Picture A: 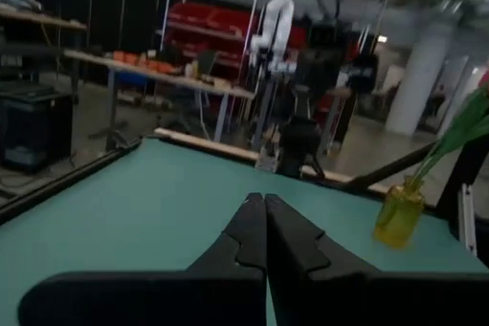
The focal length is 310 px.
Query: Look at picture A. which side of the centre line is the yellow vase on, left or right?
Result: Right.
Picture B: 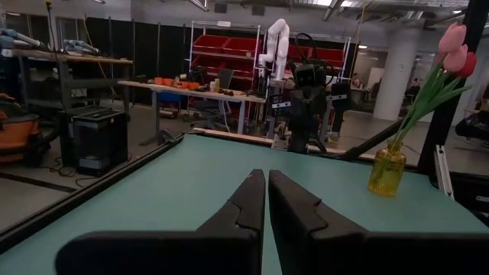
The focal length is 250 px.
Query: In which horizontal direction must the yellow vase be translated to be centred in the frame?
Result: Left.
